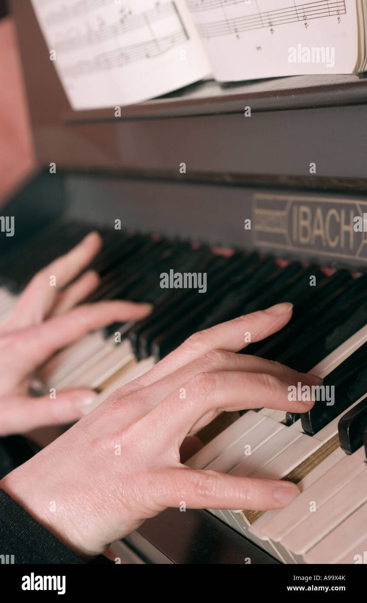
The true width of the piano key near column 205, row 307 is 11 mm.
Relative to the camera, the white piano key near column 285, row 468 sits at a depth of 325 mm.
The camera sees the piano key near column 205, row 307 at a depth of 426 mm.
